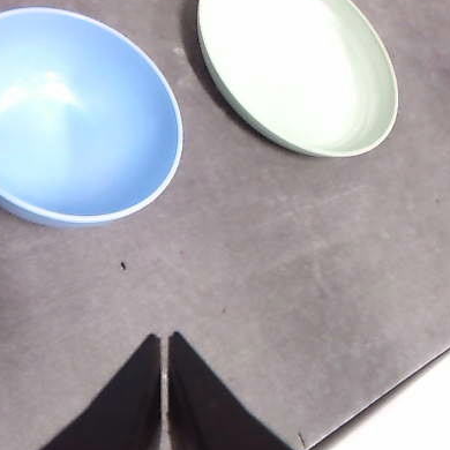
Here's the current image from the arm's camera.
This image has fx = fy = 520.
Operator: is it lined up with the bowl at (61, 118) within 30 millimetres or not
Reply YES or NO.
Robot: NO
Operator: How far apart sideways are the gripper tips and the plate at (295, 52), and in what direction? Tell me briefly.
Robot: 116 millimetres right, approximately.
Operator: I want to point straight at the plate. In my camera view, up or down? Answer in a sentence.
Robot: Nudge it up.
